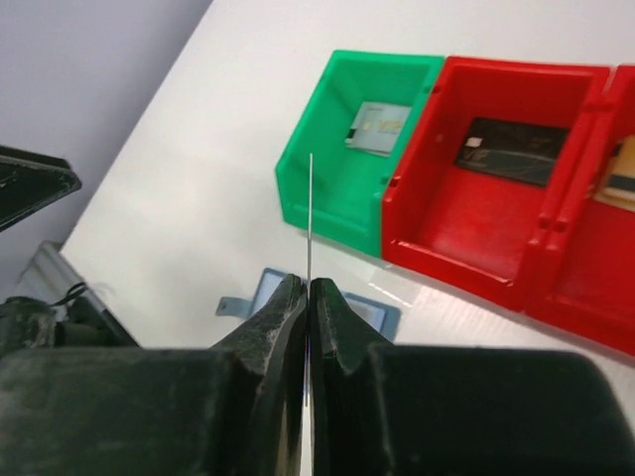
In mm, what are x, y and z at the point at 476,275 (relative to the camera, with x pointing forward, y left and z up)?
(297, -124, -31)

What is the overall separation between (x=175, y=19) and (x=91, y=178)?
33.2cm

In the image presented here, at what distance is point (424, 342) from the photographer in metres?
0.340

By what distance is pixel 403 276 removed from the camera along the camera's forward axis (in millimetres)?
368

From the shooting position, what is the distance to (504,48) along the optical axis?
1.293ft

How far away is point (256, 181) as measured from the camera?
1.629 feet

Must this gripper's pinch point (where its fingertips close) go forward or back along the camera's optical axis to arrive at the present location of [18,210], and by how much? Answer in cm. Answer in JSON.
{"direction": "forward", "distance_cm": 10.6}

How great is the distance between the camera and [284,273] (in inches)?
16.75

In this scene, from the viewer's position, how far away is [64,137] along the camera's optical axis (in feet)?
2.169

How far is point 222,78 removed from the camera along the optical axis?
1.986 feet

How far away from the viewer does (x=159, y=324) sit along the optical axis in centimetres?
49.8

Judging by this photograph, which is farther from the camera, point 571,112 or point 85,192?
point 85,192

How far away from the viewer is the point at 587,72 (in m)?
0.270

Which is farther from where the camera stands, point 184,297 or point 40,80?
point 40,80

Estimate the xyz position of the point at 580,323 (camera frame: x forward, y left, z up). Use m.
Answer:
(0.264, -0.182, -0.061)

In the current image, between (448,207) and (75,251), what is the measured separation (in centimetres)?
59.8

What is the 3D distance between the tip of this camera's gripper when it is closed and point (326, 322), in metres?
0.057

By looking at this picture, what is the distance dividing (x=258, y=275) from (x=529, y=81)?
1.052 feet

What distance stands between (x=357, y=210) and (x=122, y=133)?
0.540 m

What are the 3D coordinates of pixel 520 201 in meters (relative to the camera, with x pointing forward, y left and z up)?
(0.337, -0.179, 0.029)

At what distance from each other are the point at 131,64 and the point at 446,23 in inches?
21.47

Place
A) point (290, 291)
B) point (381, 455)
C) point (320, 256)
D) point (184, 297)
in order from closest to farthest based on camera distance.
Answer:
point (381, 455)
point (290, 291)
point (320, 256)
point (184, 297)

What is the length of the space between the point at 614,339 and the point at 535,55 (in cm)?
27.4

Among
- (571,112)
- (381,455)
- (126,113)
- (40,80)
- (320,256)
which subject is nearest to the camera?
(381,455)

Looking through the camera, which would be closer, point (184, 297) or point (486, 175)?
point (486, 175)

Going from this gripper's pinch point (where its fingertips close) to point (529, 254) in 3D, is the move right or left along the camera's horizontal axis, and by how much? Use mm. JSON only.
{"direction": "right", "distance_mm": 145}

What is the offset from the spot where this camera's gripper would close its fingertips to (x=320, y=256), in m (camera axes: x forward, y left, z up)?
(0.267, -0.009, -0.004)
